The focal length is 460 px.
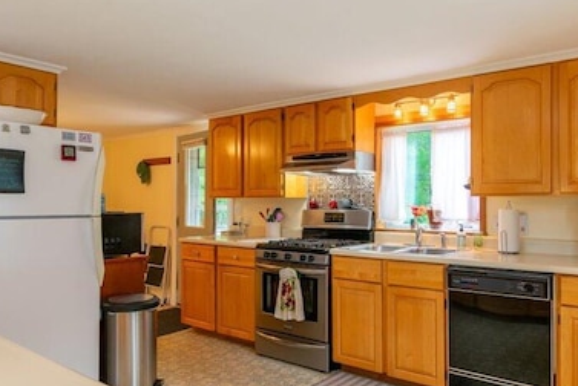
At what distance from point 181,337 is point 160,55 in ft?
8.57

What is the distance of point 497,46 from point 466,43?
0.20 meters

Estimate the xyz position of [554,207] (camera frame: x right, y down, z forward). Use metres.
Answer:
(1.80, 0.10, 2.85)

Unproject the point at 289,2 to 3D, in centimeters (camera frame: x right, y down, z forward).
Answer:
(1, -88, 217)

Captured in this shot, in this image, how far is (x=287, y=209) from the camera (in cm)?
459

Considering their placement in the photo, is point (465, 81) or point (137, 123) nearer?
point (465, 81)

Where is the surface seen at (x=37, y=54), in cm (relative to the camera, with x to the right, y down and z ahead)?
(-152, -85, 315)

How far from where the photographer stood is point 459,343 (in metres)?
2.67

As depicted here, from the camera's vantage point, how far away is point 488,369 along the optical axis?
99.8 inches

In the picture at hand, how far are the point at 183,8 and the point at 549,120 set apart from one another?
84.2 inches

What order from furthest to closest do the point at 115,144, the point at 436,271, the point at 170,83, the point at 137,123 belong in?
the point at 115,144 > the point at 137,123 > the point at 170,83 > the point at 436,271

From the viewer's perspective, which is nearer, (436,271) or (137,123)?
(436,271)

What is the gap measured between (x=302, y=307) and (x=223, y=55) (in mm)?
1862

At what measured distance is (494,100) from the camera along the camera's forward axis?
9.35 feet

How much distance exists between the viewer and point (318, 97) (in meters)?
3.91

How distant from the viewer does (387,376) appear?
10.0 feet

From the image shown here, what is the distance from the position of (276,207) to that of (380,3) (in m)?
2.82

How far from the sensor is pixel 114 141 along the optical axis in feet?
23.4

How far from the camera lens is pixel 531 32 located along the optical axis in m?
2.33

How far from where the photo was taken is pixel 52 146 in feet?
9.22

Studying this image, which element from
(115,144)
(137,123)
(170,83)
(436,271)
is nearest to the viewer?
(436,271)

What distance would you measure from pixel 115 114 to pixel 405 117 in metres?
3.03

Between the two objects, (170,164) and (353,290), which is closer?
(353,290)
